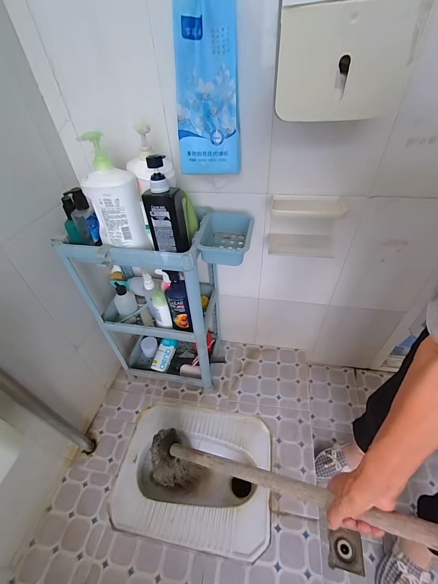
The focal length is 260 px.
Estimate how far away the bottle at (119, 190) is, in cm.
57.5
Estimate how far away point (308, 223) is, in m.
0.626
